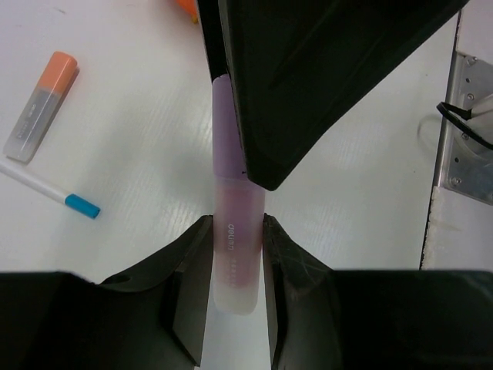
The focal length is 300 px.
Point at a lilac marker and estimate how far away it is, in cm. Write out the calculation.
Position in the image: (231, 166)
Endpoints: (215, 194), (264, 194)
Size in pixels = 264 − 215 = 49 px
True size ≈ 2.2 cm
Distance from the camera = focal length × true size ÷ size in pixels = 300 × 2.2 ÷ 49 = 13.5 cm
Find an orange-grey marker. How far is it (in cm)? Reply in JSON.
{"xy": [41, 106], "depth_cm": 29.7}
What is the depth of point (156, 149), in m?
0.322
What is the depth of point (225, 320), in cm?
30.1
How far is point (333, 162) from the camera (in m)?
0.357
